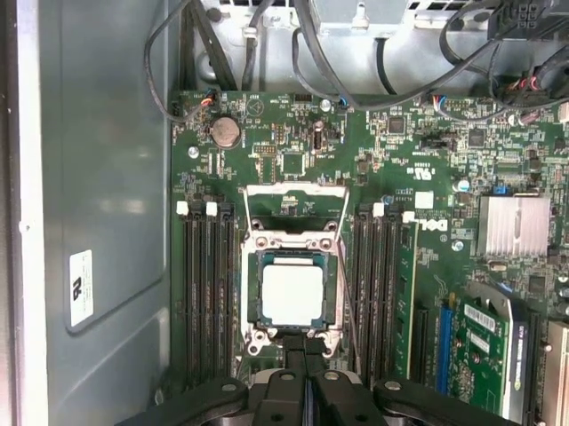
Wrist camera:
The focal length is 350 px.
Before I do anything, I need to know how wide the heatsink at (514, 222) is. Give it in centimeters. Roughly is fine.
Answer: about 5 cm
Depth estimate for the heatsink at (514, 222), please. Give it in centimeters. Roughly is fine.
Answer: about 25 cm
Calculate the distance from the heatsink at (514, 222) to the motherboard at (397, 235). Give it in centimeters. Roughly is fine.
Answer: about 8 cm
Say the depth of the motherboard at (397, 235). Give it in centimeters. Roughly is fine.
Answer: about 25 cm
